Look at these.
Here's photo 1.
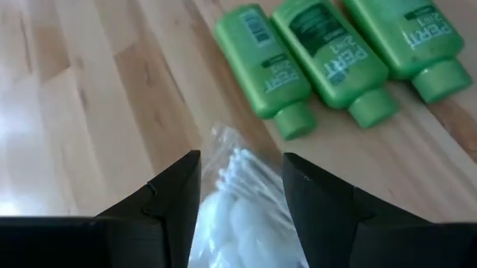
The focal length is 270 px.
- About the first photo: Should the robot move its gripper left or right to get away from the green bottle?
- left
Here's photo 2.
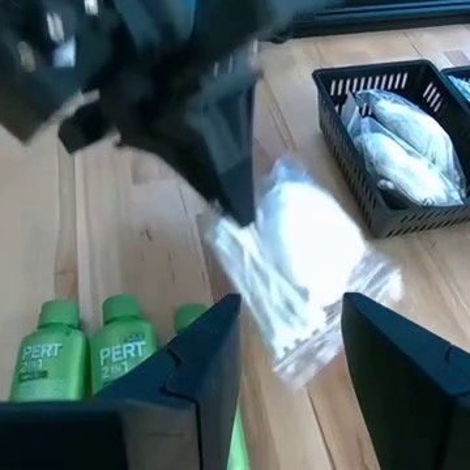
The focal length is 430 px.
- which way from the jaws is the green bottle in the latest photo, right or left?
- left
